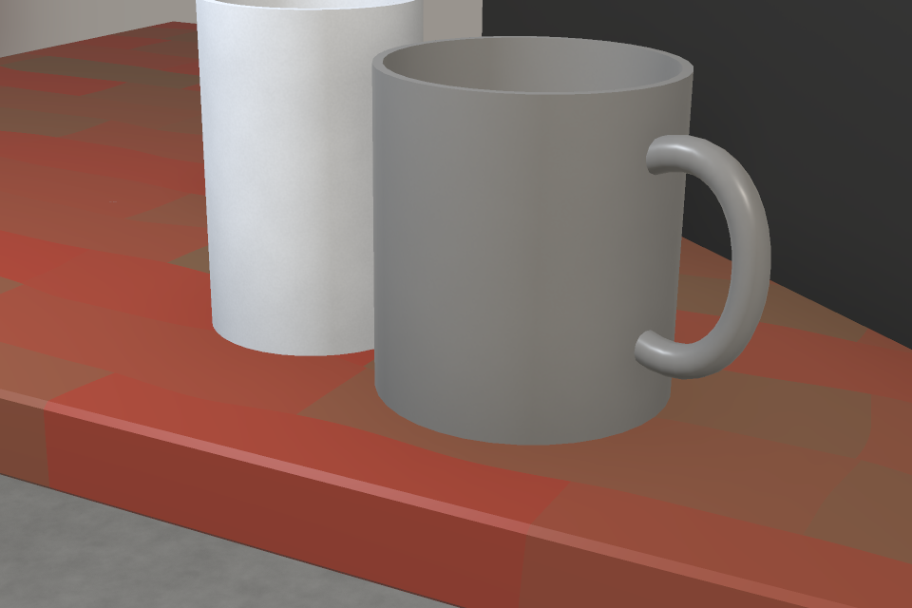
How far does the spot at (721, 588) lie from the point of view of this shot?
326 mm.
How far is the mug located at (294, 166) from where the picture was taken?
427 mm.
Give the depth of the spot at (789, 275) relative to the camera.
514 mm.
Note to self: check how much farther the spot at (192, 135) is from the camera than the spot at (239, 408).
324 mm.
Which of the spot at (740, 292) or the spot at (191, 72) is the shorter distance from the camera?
The spot at (740, 292).
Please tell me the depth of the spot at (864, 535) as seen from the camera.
344 mm.
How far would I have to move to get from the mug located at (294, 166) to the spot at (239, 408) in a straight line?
76 mm.
